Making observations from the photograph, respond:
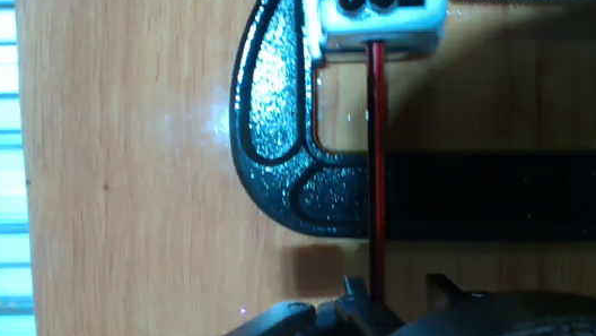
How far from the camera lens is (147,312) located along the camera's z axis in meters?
0.28

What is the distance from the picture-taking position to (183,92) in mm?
272

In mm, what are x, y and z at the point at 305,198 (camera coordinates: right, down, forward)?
(4, 16, 260)

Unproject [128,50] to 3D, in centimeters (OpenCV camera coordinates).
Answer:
(-8.9, -6.2, 27.2)

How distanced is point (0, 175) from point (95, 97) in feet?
0.22

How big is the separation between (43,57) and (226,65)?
3.80 inches

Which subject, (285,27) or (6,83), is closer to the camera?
(285,27)

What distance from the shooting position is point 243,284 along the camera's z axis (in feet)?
0.91

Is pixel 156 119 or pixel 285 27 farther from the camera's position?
pixel 156 119

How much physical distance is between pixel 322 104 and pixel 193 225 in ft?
0.31

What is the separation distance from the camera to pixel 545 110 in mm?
266

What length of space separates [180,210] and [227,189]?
0.093ft

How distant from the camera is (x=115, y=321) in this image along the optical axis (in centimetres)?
28.2

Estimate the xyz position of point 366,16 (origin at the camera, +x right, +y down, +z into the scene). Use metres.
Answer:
(0.024, -0.053, 0.179)

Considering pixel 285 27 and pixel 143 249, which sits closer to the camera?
pixel 285 27

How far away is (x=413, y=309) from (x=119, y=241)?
164mm

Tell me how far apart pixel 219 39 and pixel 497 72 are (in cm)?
14.6

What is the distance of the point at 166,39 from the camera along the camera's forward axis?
0.27 metres

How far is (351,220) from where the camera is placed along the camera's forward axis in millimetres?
260

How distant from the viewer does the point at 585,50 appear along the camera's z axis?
0.26m

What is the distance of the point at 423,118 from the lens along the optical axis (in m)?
0.27
